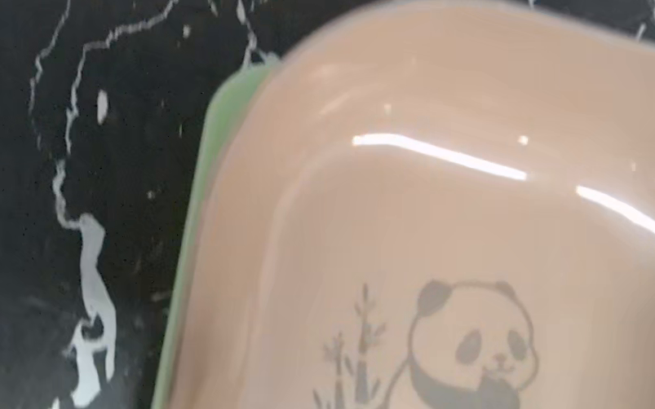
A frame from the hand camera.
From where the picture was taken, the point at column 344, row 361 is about 0.146 m away.
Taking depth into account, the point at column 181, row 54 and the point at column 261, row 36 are 0.025 m apart.
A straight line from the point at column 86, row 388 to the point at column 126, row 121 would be 0.074 m long.
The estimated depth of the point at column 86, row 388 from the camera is 0.149 m.
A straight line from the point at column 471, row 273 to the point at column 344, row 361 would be 0.039 m long.
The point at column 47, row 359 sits 0.145 m from the camera.
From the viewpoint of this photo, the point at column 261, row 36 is 0.167 m away.
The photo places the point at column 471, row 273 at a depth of 0.156 m.
